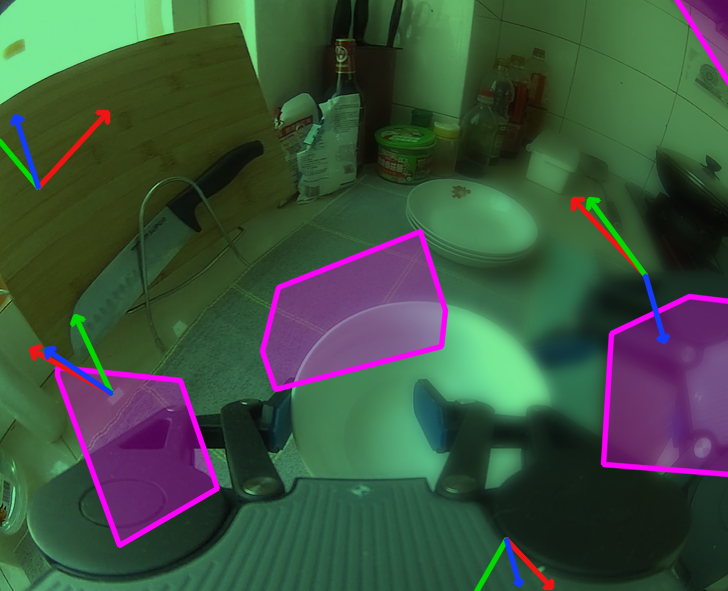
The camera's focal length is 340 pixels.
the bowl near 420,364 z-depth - 7.0 inches.
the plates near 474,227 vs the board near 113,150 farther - The plates.
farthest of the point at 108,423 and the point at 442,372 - The point at 108,423.
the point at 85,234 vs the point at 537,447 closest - The point at 537,447.
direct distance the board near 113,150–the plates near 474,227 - 17.4 inches.
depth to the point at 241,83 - 12.7 inches.
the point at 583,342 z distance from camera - 5.1 inches.
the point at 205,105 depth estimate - 11.7 inches.
